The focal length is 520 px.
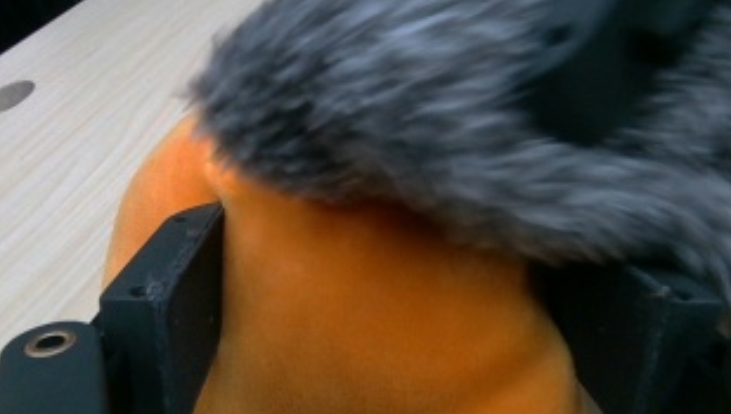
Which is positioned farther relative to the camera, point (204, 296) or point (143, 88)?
point (143, 88)

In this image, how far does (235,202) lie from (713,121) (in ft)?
0.261

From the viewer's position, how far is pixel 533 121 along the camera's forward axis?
0.070 metres

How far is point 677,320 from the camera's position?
0.065 meters

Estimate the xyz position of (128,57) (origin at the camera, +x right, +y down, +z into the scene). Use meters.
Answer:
(-0.196, -0.123, 0.412)

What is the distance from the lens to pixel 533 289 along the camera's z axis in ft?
0.282

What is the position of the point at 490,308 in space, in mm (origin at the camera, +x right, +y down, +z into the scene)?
(19, 16, 80)

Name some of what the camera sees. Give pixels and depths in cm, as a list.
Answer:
- plush (356, 356): 7.9 cm

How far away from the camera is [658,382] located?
69 millimetres

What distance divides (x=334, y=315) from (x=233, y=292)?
19mm

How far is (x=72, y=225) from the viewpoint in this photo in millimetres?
273

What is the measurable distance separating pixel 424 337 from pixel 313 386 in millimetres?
19

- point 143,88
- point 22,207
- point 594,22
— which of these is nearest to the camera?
point 594,22

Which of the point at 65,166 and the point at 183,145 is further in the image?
the point at 65,166

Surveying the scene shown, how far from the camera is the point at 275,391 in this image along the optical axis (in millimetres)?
83

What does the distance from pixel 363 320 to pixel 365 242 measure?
0.039 ft

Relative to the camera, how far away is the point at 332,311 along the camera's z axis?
8.0 cm

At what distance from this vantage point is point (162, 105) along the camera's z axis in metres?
0.348
